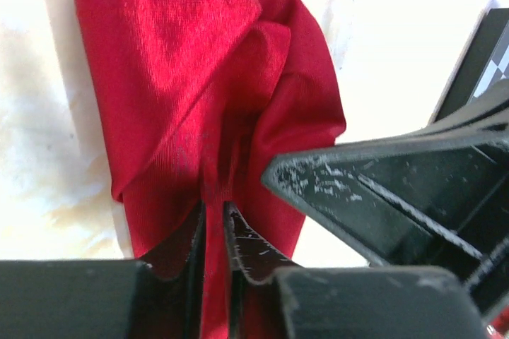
Question: hand lined up w/ the red cloth at x=213, y=72 to within 3 cm? (Y/N)
Answer: N

Question: After a 4 cm push forward along its pointing axis, is the end effector still shy of the red cloth at x=213, y=72? (Y/N)
Answer: N

